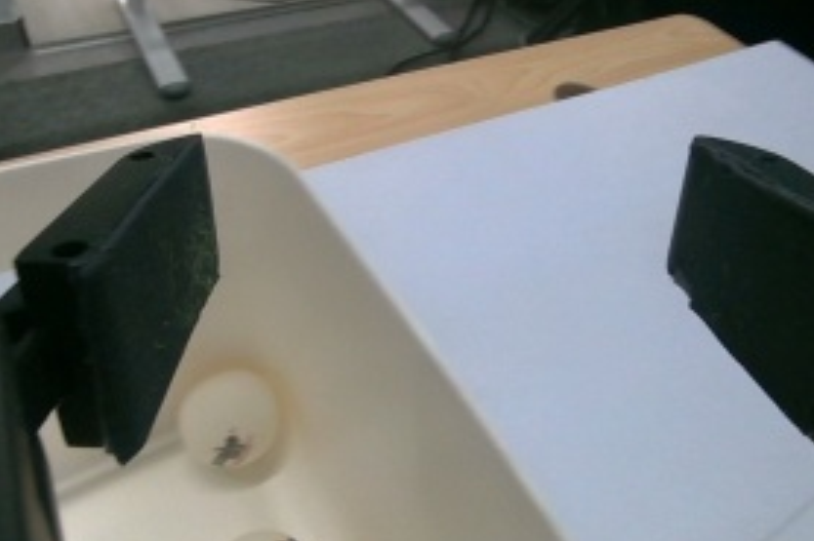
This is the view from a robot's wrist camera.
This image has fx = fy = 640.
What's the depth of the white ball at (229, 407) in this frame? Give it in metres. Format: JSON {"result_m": 0.271}
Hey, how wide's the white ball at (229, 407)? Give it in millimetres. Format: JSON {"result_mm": 41}
